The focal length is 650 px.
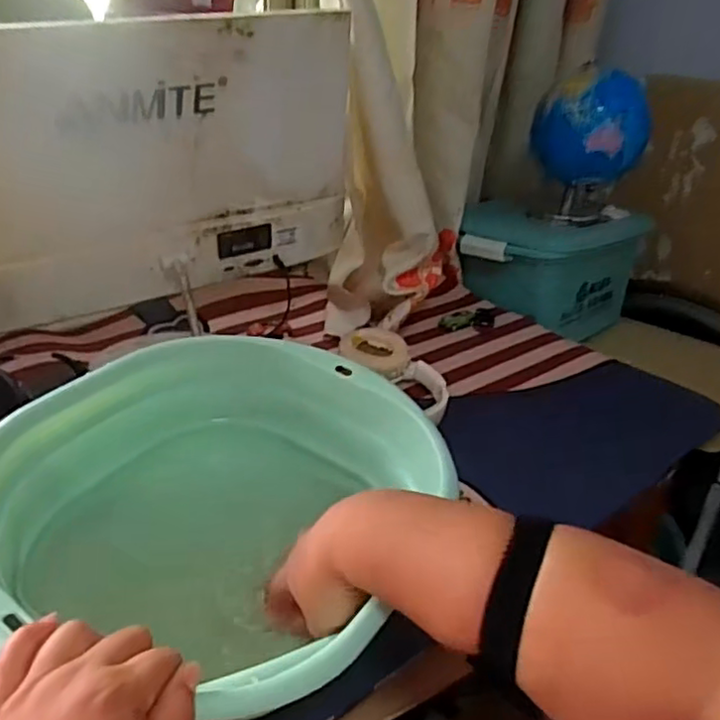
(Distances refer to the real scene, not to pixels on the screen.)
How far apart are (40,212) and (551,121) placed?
76.4 cm

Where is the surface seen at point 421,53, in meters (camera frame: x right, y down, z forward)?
(0.096, -0.476, 1.013)

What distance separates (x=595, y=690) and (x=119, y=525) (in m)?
0.411

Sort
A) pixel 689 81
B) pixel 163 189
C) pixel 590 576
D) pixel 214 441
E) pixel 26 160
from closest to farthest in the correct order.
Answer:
1. pixel 590 576
2. pixel 214 441
3. pixel 26 160
4. pixel 163 189
5. pixel 689 81

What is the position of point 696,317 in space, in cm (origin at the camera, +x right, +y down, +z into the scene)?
(67.6, -8.5, 131.2)

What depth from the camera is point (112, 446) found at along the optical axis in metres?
0.560

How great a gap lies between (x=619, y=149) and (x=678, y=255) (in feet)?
1.560

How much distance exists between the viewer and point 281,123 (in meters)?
0.823

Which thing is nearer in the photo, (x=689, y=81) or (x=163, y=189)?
(x=163, y=189)

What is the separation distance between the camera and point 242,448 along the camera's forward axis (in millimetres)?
590

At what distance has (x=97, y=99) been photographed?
28.17 inches

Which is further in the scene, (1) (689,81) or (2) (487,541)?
(1) (689,81)

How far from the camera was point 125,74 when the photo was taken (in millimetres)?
715

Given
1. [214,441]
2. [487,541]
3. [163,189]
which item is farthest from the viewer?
[163,189]

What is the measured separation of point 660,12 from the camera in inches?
50.67

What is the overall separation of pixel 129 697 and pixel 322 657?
10.9 centimetres

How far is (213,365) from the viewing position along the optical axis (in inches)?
23.00

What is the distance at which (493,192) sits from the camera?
1.404 m

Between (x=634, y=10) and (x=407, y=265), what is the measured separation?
857 mm

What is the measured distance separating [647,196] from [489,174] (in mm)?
328

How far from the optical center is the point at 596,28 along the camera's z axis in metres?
1.199

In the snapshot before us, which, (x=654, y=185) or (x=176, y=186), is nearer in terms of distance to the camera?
(x=176, y=186)

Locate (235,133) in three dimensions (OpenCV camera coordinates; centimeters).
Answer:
(-15.2, -27.8, 80.1)
